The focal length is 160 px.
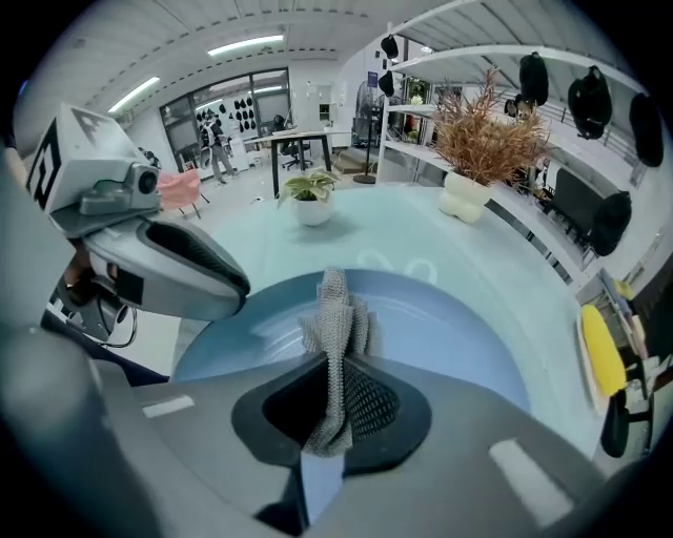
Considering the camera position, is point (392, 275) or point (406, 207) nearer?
point (392, 275)

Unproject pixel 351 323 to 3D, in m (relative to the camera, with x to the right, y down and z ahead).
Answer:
(0.012, 0.036, 0.109)

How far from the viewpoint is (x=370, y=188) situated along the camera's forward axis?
1.100 feet

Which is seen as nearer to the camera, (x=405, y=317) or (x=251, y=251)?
(x=405, y=317)

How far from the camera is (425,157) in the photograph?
97.9 cm

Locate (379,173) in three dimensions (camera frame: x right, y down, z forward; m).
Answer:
(0.552, -1.236, 1.771)

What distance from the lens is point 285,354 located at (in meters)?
0.116

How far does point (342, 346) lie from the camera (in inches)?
3.85

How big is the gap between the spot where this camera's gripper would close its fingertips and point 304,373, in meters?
0.035

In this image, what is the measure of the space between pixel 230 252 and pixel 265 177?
3402 mm

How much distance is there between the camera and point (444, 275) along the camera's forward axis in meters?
0.171

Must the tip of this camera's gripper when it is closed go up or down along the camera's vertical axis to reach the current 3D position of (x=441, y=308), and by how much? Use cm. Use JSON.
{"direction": "up", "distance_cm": 2.3}

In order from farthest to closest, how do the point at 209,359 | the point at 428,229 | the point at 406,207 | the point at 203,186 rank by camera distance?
the point at 203,186 → the point at 406,207 → the point at 428,229 → the point at 209,359

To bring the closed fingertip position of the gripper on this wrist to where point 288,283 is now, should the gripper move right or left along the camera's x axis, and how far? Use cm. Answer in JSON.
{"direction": "left", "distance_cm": 3.0}

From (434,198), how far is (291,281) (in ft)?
1.269

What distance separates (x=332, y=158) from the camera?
10.120 ft

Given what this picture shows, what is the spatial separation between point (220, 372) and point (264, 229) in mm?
206

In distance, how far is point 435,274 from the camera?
17.2 cm

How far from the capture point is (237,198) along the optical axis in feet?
7.149

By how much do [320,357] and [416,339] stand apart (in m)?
0.081

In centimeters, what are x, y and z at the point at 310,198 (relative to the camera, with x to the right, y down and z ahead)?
(-3.4, -10.2, 20.5)

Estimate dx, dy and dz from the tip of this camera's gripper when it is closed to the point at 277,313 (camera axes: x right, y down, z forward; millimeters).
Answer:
(-41, -18, 19)

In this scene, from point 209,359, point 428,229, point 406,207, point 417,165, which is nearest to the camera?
point 209,359

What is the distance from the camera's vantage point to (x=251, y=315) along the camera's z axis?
4.55 inches

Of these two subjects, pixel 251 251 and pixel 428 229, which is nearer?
pixel 251 251

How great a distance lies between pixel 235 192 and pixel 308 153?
7.068ft

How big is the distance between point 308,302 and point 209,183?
15.791ft
